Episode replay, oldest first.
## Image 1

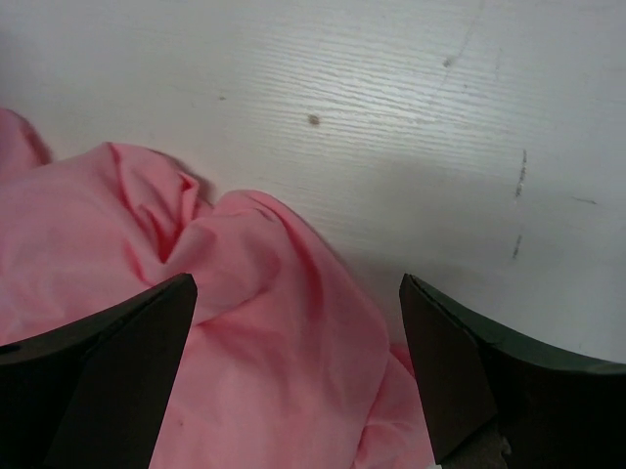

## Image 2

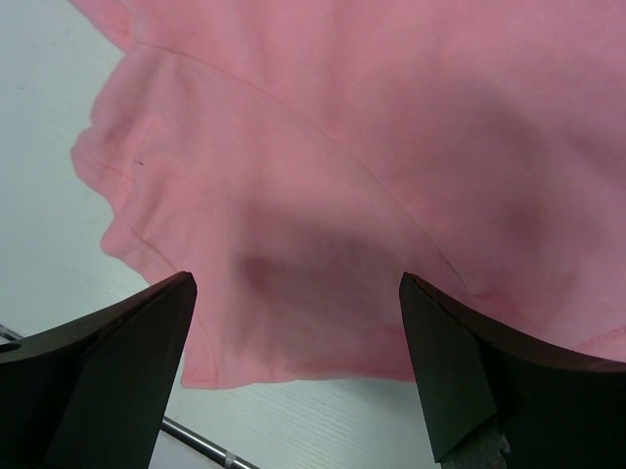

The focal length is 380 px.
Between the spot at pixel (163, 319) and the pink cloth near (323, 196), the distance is 0.074 m.
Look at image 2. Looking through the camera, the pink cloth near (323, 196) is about 0.153 m away.
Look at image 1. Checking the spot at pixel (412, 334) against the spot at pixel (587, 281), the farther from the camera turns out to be the spot at pixel (587, 281).
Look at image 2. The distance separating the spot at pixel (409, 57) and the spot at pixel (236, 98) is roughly 0.066 m.
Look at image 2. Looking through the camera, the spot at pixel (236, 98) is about 0.148 m away.
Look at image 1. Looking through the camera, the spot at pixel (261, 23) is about 0.207 m away.
